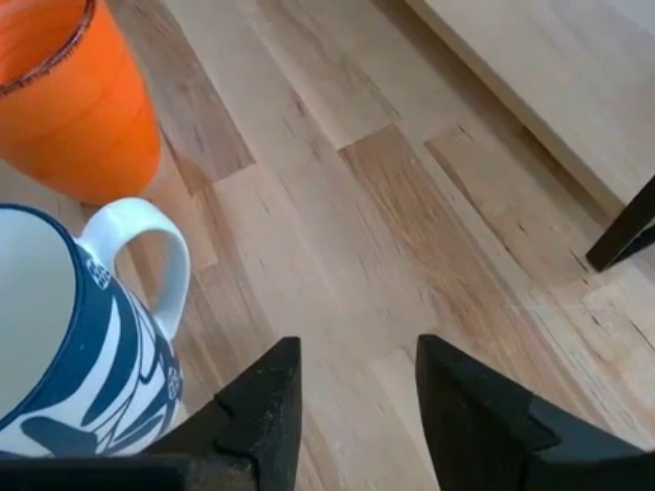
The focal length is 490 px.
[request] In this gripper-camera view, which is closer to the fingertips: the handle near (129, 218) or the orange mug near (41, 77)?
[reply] handle
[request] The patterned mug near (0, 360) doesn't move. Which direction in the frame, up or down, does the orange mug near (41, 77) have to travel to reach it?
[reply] down
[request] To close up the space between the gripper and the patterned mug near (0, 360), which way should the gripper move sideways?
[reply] left
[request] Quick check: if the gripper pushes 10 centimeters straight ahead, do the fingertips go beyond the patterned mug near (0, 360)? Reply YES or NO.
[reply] YES
